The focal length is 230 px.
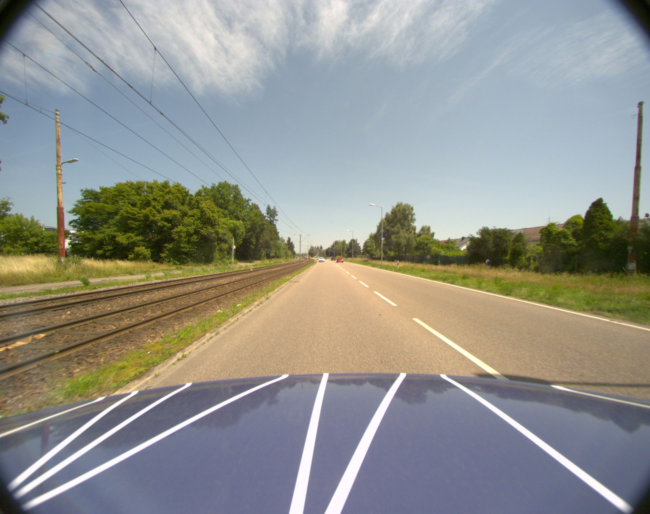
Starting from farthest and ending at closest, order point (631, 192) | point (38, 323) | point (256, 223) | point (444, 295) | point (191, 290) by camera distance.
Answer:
1. point (256, 223)
2. point (631, 192)
3. point (191, 290)
4. point (444, 295)
5. point (38, 323)

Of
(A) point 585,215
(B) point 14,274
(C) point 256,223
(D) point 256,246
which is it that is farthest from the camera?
(D) point 256,246

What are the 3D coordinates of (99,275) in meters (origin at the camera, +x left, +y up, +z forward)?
(16.57, -1.18, 16.69)

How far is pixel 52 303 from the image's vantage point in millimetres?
7561

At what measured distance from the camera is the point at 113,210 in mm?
27621

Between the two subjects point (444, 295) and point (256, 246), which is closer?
point (444, 295)

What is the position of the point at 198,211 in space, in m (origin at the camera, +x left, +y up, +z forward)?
(17.43, 6.49, 31.08)

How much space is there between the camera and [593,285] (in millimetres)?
9717

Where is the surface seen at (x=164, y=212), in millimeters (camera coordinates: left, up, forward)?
(19526, 5615, 27524)

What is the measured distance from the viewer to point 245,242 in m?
57.4

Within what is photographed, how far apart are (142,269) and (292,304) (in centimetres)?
2002

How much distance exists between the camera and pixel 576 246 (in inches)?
660

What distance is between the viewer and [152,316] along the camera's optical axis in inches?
262

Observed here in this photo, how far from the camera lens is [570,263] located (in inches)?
655

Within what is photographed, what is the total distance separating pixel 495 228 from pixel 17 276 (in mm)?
37377

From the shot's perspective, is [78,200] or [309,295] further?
[78,200]

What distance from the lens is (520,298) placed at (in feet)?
27.8

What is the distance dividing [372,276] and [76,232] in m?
39.0

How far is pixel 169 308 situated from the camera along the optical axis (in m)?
7.51

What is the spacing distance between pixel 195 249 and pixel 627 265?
39765 millimetres

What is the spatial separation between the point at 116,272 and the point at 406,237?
48.5 metres

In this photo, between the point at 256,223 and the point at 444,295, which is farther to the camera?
the point at 256,223

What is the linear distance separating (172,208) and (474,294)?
110 feet
